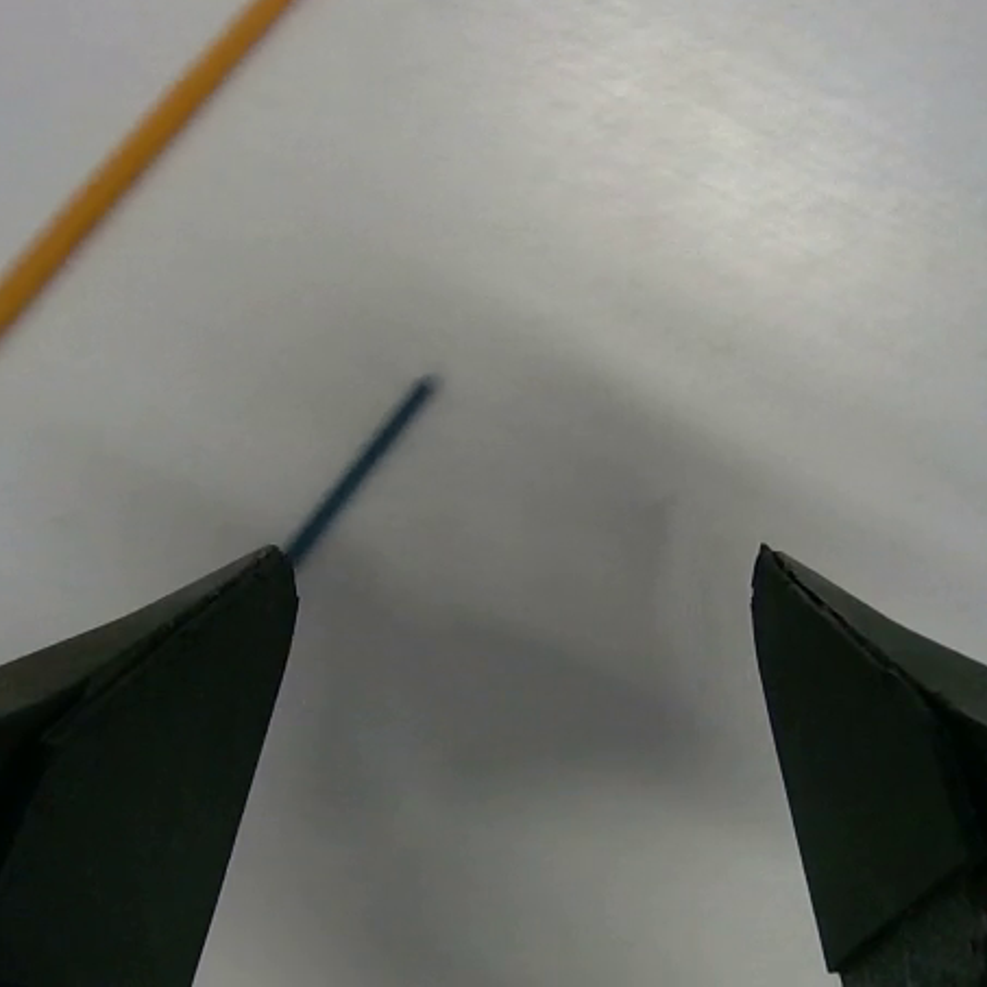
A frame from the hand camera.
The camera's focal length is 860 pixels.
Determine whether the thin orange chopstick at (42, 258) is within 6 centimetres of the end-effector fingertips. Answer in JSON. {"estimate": false}
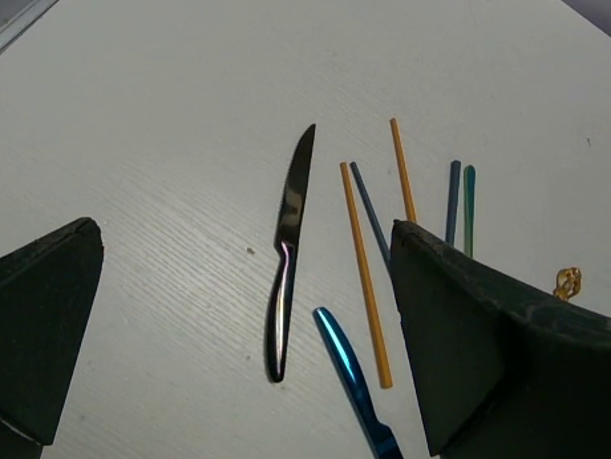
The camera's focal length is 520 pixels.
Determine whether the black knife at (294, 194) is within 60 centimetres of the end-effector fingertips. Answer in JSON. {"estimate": true}
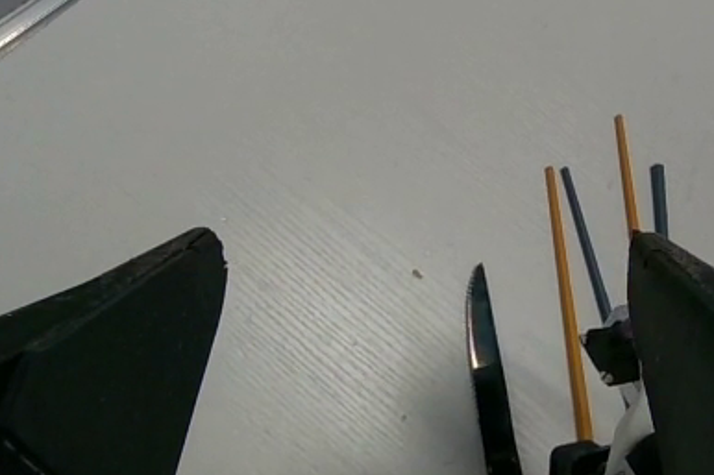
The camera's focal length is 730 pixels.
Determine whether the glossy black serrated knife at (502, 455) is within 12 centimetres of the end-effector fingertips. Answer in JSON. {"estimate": false}
